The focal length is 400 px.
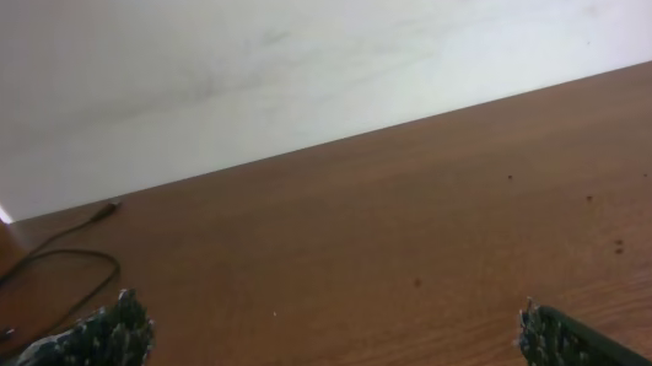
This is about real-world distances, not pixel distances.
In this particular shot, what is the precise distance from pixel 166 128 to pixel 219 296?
0.338m

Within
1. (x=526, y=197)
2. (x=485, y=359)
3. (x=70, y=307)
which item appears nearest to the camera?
(x=485, y=359)

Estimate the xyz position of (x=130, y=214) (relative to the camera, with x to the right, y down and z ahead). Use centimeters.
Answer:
(-28.2, 4.5, 58.9)

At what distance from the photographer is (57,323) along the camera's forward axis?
0.410m

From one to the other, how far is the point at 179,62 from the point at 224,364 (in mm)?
427

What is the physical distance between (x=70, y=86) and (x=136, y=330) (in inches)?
24.19

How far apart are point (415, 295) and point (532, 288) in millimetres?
88

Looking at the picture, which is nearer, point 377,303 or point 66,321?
point 377,303

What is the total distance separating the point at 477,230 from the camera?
0.365m

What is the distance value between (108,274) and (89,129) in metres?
0.265

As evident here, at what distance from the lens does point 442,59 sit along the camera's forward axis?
0.583 meters

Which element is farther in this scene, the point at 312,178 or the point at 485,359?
the point at 312,178

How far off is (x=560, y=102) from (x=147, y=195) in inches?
24.75

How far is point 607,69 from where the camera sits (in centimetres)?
59.6

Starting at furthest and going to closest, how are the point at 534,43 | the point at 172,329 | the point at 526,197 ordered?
the point at 534,43 → the point at 526,197 → the point at 172,329

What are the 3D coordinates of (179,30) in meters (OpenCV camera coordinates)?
(-0.200, -0.210, 0.554)

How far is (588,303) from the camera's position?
26.9 centimetres

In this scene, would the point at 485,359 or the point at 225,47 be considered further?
the point at 225,47

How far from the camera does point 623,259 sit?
293mm

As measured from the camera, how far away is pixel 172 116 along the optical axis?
2.007ft

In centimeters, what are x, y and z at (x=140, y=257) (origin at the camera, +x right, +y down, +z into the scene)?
(-21.9, 8.8, 48.1)

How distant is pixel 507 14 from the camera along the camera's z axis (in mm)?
553

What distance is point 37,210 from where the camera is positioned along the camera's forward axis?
26.73 inches
